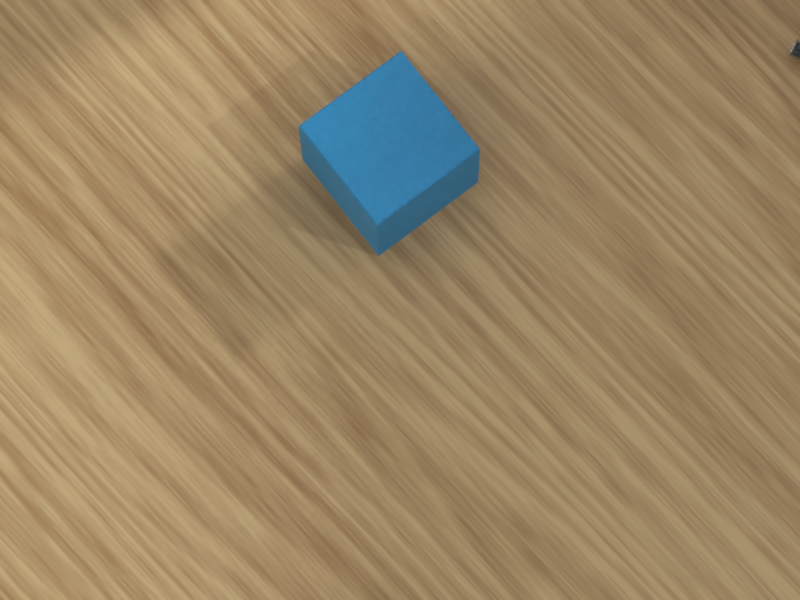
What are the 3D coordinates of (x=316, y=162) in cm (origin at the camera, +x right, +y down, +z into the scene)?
(-2.0, -3.3, 81.9)

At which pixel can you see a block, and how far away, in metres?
(389, 153), 0.805 metres

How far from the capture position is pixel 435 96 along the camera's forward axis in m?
0.81

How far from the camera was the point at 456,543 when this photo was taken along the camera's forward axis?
2.672 feet

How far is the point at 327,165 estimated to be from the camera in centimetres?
80.7

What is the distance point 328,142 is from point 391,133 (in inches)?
0.59

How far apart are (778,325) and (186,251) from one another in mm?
144

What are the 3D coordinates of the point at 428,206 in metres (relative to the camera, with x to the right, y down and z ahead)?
(0.007, -0.022, 0.820)

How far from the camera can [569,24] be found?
0.84 meters

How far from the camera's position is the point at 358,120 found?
807 mm

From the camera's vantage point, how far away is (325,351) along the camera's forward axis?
825 millimetres

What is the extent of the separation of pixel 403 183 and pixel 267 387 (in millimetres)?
62

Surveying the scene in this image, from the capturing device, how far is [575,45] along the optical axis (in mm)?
842

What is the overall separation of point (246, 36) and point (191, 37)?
1.4cm

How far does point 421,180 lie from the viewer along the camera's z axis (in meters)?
0.80
